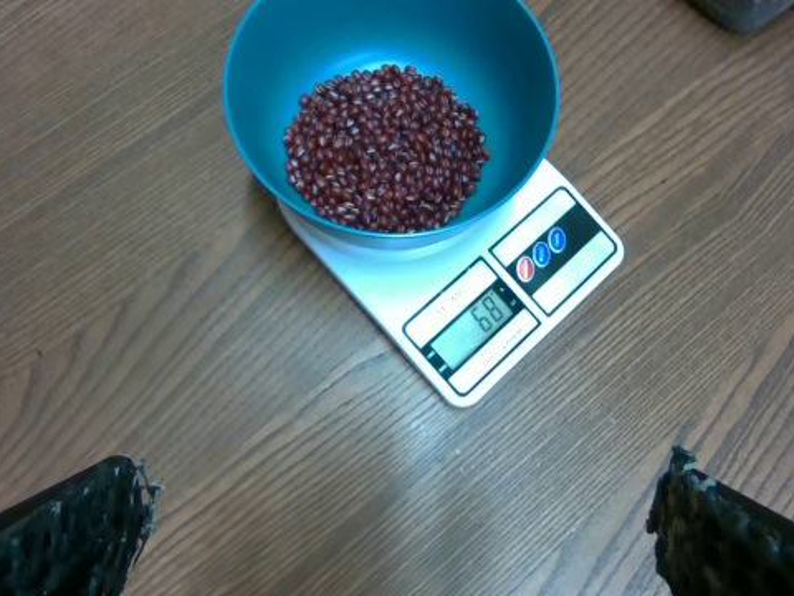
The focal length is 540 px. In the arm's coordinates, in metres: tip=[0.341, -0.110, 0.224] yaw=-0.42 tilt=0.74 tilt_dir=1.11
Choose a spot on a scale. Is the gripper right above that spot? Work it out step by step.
Scale: at (467, 297)
Where the gripper would land: (389, 465)
Offset right in the image ≈ 0.045 m
Offset up in the image ≈ 0.098 m
Image right, in the arm's axes = (cos(yaw), sin(yaw)) = (cos(-0.42), sin(-0.42)) = (0.913, -0.408)
Image up, in the arm's axes = (-sin(yaw), cos(yaw)) = (0.408, 0.913)
Move = offset right · image right + offset up · image up = 0.045 · (0.913, -0.408) + 0.098 · (0.408, 0.913) = (0.081, 0.071) m
Target = tip + move = (0.341, -0.110) + (0.081, 0.071) = (0.422, -0.039) m
Distance to move = √(0.081² + 0.071²) = 0.108 m
Lined up (within 0.02 m)? 0.108 ≥ 0.02, so no
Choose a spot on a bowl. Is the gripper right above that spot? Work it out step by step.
Bowl: at (475, 42)
Where the gripper would land: (389, 465)
Offset right in the image ≈ 0.047 m
Offset up in the image ≈ 0.239 m
Image right, in the arm's axes = (cos(yaw), sin(yaw)) = (cos(-0.42), sin(-0.42)) = (0.913, -0.408)
Image up, in the arm's axes = (-sin(yaw), cos(yaw)) = (0.408, 0.913)
Move = offset right · image right + offset up · image up = 0.047 · (0.913, -0.408) + 0.239 · (0.408, 0.913) = (0.140, 0.199) m
Target = tip + move = (0.341, -0.110) + (0.140, 0.199) = (0.481, 0.089) m
Distance to move = √(0.140² + 0.199²) = 0.243 m
Lined up (within 0.02 m)? 0.243 ≥ 0.02, so no
